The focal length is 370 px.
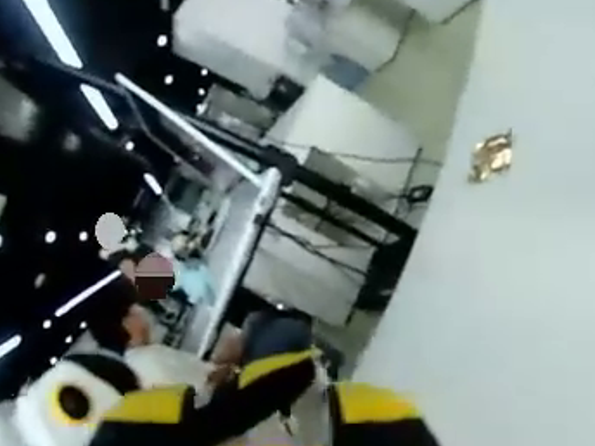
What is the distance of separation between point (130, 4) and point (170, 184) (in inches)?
93.74

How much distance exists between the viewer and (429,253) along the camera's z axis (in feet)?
1.294

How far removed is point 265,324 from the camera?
146.9 cm

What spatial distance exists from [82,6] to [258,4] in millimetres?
2210

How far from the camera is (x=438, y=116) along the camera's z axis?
2008mm

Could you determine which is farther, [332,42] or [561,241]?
[332,42]

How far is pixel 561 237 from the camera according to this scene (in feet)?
0.774

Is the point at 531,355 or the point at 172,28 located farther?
the point at 172,28

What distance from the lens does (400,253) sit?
162.2 cm

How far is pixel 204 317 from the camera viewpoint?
456mm

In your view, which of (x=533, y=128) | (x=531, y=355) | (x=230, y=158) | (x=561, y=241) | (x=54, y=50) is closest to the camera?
(x=531, y=355)

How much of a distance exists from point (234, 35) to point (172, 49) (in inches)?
48.52

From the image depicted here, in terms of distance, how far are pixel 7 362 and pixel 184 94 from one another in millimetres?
4602

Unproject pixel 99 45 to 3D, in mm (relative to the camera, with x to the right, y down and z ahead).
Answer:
(-1934, -1799, 2916)

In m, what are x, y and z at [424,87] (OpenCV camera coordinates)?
(0.927, -0.967, 2.367)

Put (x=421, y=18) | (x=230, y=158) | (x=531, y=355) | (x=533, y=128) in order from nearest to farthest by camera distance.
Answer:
(x=531, y=355)
(x=533, y=128)
(x=230, y=158)
(x=421, y=18)

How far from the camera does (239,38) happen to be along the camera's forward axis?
12.476 feet

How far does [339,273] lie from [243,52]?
3157 millimetres

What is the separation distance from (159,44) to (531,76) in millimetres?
4833

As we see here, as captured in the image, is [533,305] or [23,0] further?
[23,0]

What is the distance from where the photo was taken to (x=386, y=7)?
306.1cm

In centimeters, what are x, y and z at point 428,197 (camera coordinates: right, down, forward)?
(65.3, -12.5, 172.6)

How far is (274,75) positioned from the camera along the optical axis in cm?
410.6
